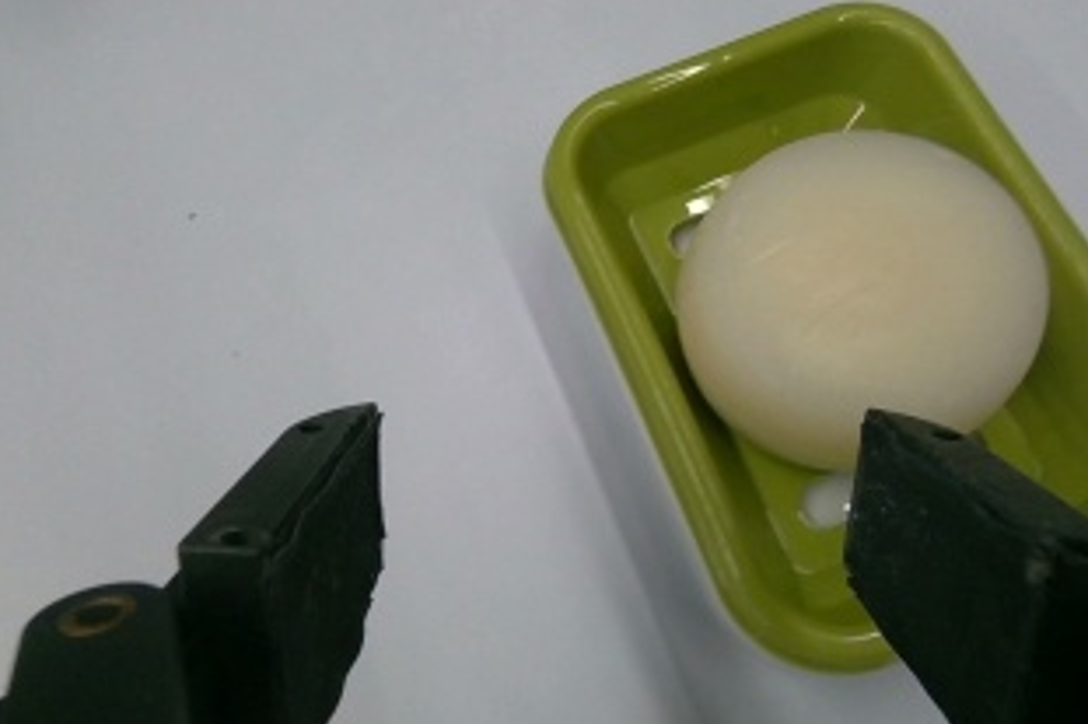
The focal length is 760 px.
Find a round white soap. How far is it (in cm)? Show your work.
Position in the image: (858, 309)
Opposite edges: (682, 351), (1038, 236)
Apparent size = √((1038 - 682)² + (351 - 236)²) = 374 px
Actual size ≈ 6.8 cm
Distance = focal length · actual size / apparent size = 760 · 6.8 / 374 = 13.8 cm
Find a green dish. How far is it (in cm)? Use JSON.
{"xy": [624, 173], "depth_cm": 18.3}
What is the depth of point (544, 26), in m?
0.222
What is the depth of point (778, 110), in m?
0.183
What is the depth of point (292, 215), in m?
0.211
